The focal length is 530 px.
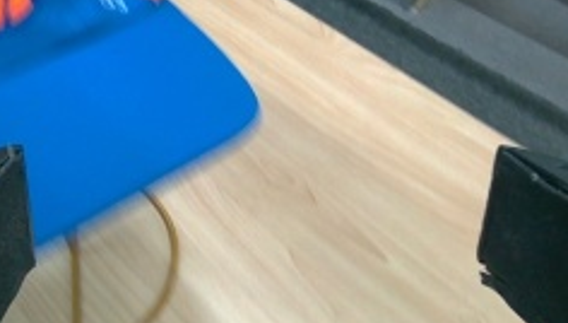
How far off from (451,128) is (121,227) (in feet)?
1.05

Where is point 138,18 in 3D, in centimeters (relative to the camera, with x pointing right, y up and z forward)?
(-5.8, 5.7, 20.1)

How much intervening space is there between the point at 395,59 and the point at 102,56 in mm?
1386

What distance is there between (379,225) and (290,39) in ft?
0.76

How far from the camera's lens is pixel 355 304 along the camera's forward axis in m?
0.40

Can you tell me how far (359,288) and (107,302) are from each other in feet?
0.61

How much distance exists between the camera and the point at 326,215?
442 millimetres

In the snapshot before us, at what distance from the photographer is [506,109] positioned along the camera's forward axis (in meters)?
1.44

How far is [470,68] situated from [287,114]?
3.781ft

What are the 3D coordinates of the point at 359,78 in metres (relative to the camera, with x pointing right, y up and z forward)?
(0.075, 0.085, 0.546)

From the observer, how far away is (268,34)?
56.7cm

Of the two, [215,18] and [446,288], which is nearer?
[446,288]

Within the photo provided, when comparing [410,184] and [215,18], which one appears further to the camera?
[215,18]

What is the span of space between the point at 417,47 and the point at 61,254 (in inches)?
52.73

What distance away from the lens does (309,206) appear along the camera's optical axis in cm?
44.5

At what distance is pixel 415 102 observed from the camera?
0.54 metres

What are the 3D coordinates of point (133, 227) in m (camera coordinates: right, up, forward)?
(-0.120, -0.053, 0.407)

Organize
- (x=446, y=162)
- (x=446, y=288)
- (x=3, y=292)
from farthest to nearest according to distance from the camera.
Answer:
1. (x=446, y=162)
2. (x=446, y=288)
3. (x=3, y=292)

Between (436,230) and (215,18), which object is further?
(215,18)

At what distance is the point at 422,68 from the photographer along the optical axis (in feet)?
4.88

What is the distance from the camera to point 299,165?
469 mm

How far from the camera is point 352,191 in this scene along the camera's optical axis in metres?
0.46

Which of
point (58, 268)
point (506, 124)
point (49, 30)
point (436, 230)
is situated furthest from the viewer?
point (506, 124)
